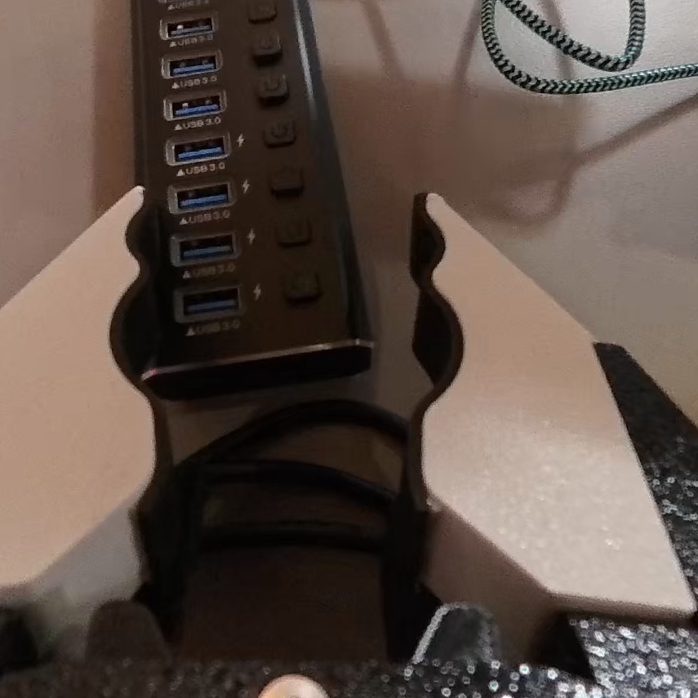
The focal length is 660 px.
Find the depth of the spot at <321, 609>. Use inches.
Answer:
5.7 inches
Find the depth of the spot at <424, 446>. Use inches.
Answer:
3.1 inches
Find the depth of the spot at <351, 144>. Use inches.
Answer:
7.1 inches
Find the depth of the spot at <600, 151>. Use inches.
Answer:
7.0 inches
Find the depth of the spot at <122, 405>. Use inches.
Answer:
3.2 inches
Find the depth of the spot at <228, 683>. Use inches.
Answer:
2.2 inches
